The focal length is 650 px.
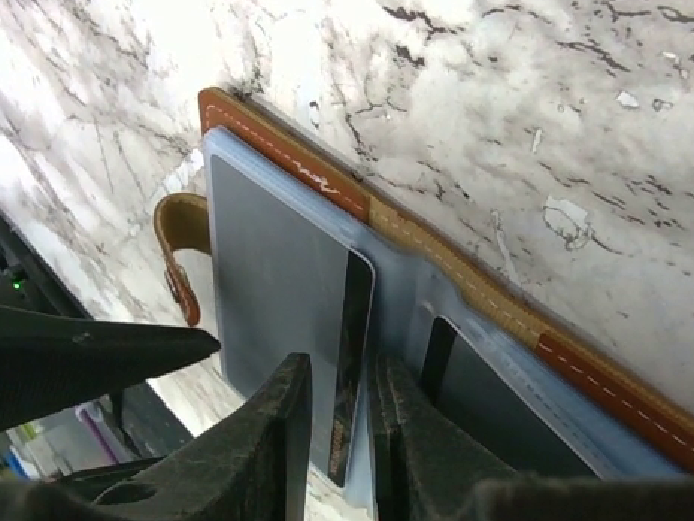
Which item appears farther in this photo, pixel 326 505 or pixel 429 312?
pixel 326 505

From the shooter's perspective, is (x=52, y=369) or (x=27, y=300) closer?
(x=52, y=369)

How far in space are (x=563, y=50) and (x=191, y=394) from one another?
0.241 m

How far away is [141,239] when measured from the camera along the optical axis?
0.838 ft

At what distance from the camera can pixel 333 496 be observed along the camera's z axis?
21.3cm

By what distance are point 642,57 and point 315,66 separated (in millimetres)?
68

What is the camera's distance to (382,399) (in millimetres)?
112

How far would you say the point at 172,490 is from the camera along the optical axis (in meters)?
0.073

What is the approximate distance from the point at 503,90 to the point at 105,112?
0.172 metres

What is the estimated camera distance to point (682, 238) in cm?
8.6

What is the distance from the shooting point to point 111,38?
7.95 inches

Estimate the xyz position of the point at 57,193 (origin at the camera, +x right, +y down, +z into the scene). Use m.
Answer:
(-0.142, -0.033, 0.324)

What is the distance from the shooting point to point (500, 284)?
114mm

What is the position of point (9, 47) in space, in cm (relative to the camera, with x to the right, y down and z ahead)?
(-14.4, -9.1, 28.3)

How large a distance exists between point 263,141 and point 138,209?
11.3 centimetres

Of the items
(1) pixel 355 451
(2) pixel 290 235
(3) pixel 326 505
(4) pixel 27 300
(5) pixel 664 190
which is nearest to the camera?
(5) pixel 664 190

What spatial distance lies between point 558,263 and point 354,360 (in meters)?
0.059

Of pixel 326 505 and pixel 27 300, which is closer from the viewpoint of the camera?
pixel 326 505

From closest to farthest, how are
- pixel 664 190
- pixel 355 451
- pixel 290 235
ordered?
pixel 664 190 → pixel 290 235 → pixel 355 451

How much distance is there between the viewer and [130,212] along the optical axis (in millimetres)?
252

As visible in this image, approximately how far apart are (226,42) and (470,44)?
7.3 centimetres

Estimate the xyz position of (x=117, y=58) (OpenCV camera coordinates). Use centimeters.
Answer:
(-7.1, -6.2, 20.4)

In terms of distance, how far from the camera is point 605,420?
0.331 feet
